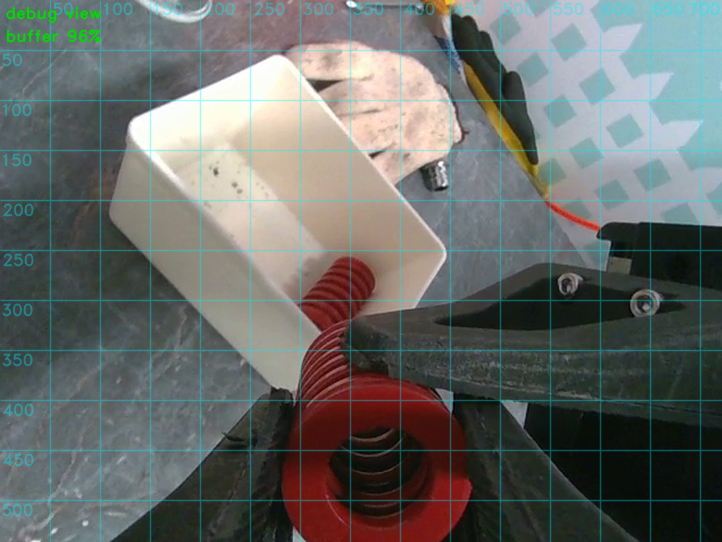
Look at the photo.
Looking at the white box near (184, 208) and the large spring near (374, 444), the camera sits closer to the large spring.
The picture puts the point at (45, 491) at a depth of 7.6 in.
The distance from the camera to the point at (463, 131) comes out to 20.0 in.
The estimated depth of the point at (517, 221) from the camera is 20.5 in.
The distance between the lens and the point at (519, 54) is 22.6 in.
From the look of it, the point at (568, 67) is 21.7 in from the camera.
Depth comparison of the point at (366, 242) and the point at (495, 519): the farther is the point at (366, 242).
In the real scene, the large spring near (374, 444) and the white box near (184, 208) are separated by 5.8 in, point to point.
